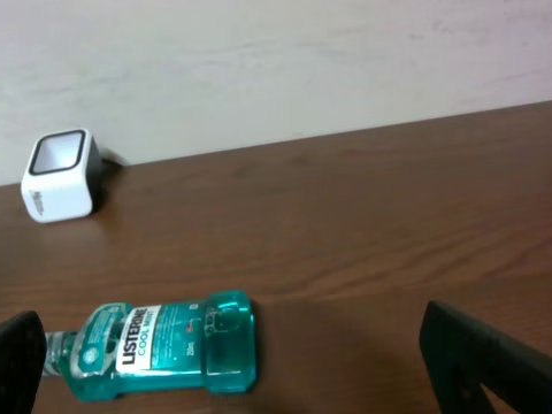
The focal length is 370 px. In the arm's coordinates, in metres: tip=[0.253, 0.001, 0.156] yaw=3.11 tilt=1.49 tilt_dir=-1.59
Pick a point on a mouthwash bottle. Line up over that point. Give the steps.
Mouthwash bottle: pixel (175, 345)
Going straight down, the gripper lands: below the picture
Offset right in the picture: about -0.055 m
Offset up in the picture: about 0.106 m
Picture right, in the arm's axes = (cos(yaw), sin(yaw)) = (cos(3.11), sin(3.11)) = (-1.000, 0.032)
Picture up, in the arm's axes = (-sin(yaw), cos(yaw)) = (-0.032, -1.000)
Move = offset right * picture right + offset up * picture up = -0.055 * (-1.000, 0.032) + 0.106 * (-0.032, -1.000) = (0.052, -0.108) m
Target = tip + move = (0.253, 0.001) + (0.052, -0.108) = (0.305, -0.107) m
Length of the move = sqrt(0.052^2 + (-0.108)^2) = 0.120 m
Lined up before the move (within 0.02 m)? 0.120 >= 0.02, so no
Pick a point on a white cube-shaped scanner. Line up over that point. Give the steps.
White cube-shaped scanner: pixel (62, 176)
Going straight down, the gripper lands: below the picture
Offset right in the picture: about -0.225 m
Offset up in the picture: about 0.360 m
Picture right, in the arm's axes = (cos(yaw), sin(yaw)) = (cos(3.11), sin(3.11)) = (-1.000, 0.032)
Picture up, in the arm's axes = (-sin(yaw), cos(yaw)) = (-0.032, -1.000)
Move = offset right * picture right + offset up * picture up = -0.225 * (-1.000, 0.032) + 0.360 * (-0.032, -1.000) = (0.213, -0.367) m
Target = tip + move = (0.253, 0.001) + (0.213, -0.367) = (0.466, -0.366) m
Length of the move = sqrt(0.213^2 + (-0.367)^2) = 0.424 m
Lined up before the move (within 0.02 m)? 0.424 >= 0.02, so no
